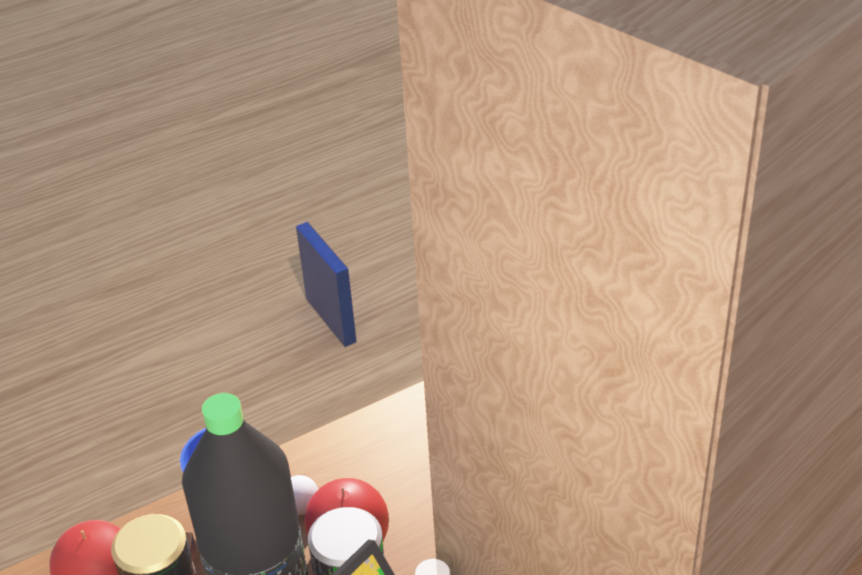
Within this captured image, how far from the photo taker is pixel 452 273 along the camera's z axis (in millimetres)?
945

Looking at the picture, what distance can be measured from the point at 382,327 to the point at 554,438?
199.7cm

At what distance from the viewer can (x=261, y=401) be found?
2.788 m

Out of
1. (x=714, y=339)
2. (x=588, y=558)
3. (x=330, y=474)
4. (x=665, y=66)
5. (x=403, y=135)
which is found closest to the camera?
(x=665, y=66)

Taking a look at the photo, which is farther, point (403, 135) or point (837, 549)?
point (403, 135)

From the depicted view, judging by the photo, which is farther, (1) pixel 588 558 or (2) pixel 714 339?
(1) pixel 588 558

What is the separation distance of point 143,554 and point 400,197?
2220 millimetres

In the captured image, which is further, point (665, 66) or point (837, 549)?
point (837, 549)

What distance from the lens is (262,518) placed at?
105.2 centimetres

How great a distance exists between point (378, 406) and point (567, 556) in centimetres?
45.1

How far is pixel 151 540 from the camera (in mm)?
1163

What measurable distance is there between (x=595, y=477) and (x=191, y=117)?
9.425 feet

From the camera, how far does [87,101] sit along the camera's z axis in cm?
373.1

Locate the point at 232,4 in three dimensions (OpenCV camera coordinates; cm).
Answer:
(-62.8, -89.2, 412.2)

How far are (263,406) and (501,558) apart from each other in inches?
67.48

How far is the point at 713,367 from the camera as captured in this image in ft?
2.605

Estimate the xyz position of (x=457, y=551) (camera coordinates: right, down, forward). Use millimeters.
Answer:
(24, 235, 1165)

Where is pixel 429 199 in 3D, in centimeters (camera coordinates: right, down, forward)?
(-0.1, -6.2, 91.7)

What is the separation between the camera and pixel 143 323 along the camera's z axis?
9.822 ft

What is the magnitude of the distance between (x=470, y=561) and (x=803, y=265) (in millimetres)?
475

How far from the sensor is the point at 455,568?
1.185m

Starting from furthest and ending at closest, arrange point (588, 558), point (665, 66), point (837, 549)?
point (837, 549) > point (588, 558) > point (665, 66)

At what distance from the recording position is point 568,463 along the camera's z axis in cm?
96.3
